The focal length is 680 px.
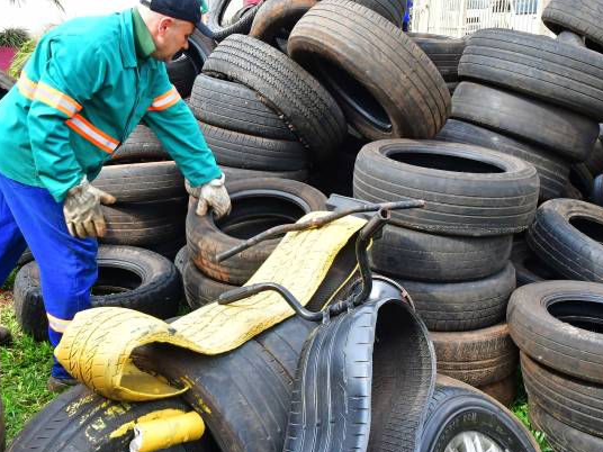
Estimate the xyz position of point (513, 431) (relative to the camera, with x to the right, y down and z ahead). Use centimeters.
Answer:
(75, 73, 247)

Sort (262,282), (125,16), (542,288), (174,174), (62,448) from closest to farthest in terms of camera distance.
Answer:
1. (62,448)
2. (262,282)
3. (125,16)
4. (542,288)
5. (174,174)

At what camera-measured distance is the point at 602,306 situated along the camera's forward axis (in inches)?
147

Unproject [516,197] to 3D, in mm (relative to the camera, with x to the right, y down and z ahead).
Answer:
(1110, -149, 3581)

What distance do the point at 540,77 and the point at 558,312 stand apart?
161 centimetres

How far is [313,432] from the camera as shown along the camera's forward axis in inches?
72.5

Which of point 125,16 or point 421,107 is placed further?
point 421,107

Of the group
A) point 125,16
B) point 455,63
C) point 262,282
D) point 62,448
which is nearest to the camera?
point 62,448

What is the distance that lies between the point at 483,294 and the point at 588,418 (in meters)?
0.77

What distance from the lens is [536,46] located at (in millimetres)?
4545

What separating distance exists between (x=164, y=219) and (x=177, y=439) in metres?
3.08

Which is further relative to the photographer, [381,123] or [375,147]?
[381,123]

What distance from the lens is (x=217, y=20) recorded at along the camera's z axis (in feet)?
26.9

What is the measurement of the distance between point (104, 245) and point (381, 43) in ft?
7.58

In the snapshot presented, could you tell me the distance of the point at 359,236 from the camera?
2.53 metres

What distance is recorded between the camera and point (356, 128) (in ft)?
16.8

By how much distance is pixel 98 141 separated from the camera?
127 inches

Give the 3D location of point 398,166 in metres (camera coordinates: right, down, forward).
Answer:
(0.51, -0.31, 3.60)

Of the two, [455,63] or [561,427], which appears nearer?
[561,427]

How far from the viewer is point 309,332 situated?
7.43ft

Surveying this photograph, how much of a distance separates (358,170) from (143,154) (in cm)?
184

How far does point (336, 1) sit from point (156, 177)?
5.46ft

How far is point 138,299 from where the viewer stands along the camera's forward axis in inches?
155
